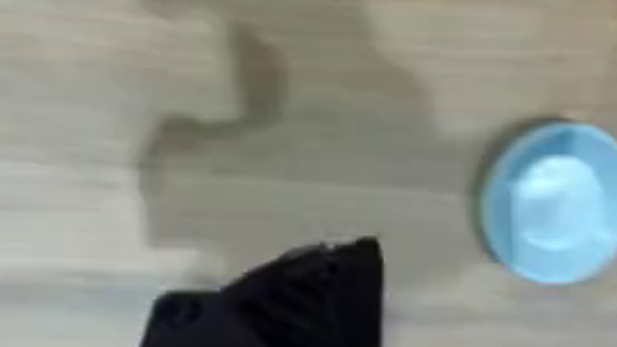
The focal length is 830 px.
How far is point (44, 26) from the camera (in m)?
0.328
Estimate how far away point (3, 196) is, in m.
0.337
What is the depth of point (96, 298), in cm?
35.6
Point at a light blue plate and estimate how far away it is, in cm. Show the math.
Location: (561, 184)
Opposite edges: (559, 123), (559, 282)
Size in the image = 282 - 123 = 159 px
Real size ≈ 7.7 cm
Depth = focal length * real size / size in the image = 830 * 7.7 / 159 = 40.2 cm
